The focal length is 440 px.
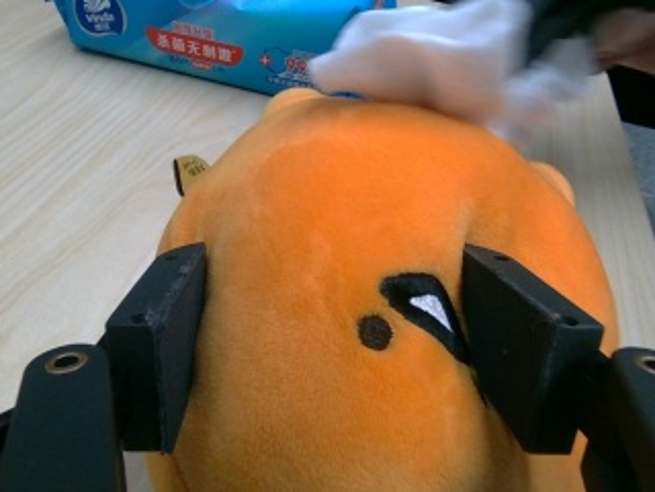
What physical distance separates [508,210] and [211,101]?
21.4 cm

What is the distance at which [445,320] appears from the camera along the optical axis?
8.2 cm

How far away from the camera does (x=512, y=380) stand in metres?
0.076

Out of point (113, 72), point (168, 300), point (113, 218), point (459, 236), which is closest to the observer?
point (168, 300)

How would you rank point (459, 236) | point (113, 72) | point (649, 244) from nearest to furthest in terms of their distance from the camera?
point (459, 236)
point (649, 244)
point (113, 72)

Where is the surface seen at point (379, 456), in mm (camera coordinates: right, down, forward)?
(8, 33, 70)

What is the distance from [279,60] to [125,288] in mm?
157

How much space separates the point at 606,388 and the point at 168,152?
0.215 meters

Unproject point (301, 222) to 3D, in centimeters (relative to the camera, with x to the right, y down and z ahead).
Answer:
(-0.5, -0.4, 8.2)

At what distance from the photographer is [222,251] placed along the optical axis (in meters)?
0.085

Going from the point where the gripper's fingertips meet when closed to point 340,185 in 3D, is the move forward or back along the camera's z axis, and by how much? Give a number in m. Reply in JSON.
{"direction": "back", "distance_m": 0.028}

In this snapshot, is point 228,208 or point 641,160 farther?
point 641,160

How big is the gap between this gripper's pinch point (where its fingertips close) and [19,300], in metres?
0.129

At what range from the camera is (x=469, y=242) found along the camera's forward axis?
0.092 meters

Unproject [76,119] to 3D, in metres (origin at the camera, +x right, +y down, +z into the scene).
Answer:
(-0.139, -0.070, 0.234)

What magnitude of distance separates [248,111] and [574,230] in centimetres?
20.5

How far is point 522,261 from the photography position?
0.094 meters

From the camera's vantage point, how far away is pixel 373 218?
83 mm

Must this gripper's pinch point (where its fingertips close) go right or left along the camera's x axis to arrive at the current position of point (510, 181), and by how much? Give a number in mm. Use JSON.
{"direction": "right", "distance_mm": 38}

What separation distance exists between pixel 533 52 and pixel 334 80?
0.211ft

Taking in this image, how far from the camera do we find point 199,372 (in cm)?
7.9

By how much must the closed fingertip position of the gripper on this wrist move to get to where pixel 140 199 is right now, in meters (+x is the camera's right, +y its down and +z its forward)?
(-0.090, -0.028, 0.090)

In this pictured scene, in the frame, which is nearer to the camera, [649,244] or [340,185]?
[340,185]

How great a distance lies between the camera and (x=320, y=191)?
84 millimetres

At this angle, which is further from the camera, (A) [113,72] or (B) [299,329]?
(A) [113,72]

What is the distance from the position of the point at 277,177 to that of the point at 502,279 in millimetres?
45

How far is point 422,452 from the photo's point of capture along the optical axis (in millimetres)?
72
